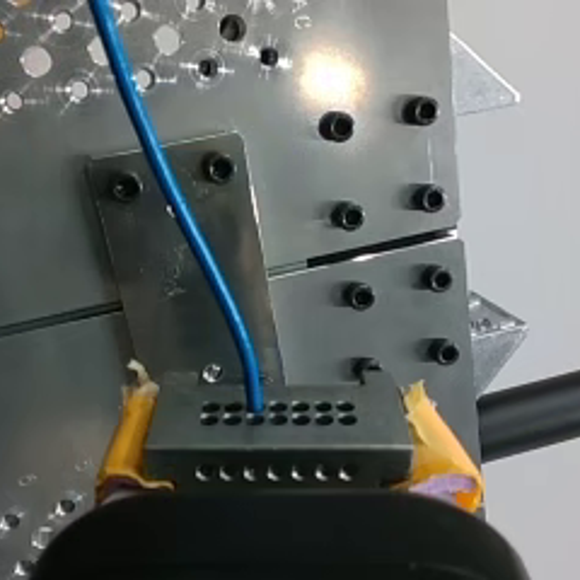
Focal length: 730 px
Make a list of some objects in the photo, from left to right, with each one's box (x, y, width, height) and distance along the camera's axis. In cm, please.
gray metal plate: [87, 135, 196, 249], 24.7 cm
black screw: [109, 172, 34, 31], 22.7 cm
black screw: [201, 152, 36, 32], 23.2 cm
black screw: [259, 46, 21, 22], 23.1 cm
gray metal plate: [271, 239, 207, 223], 26.4 cm
black screw: [319, 111, 36, 32], 24.0 cm
black screw: [331, 201, 34, 31], 25.1 cm
black screw: [343, 283, 34, 29], 26.1 cm
black screw: [353, 358, 29, 24], 27.2 cm
black screw: [404, 97, 36, 29], 24.5 cm
black screw: [411, 184, 36, 29], 25.4 cm
black screw: [423, 266, 31, 26], 26.4 cm
black screw: [428, 338, 34, 27], 27.0 cm

